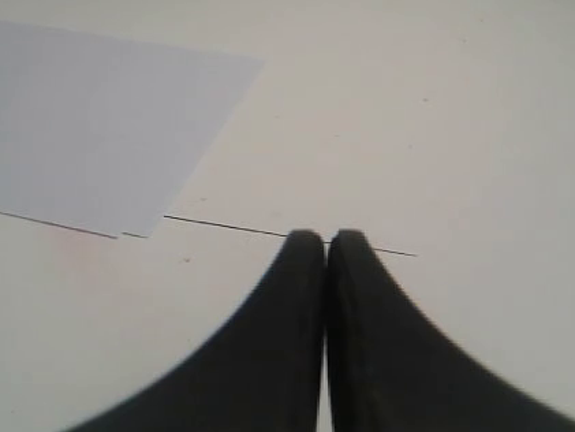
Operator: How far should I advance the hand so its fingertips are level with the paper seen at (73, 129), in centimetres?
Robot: about 33 cm
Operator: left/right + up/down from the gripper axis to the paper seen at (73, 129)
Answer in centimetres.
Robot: 16 cm left, 9 cm down
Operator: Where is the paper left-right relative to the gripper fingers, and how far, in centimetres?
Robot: 16 cm left
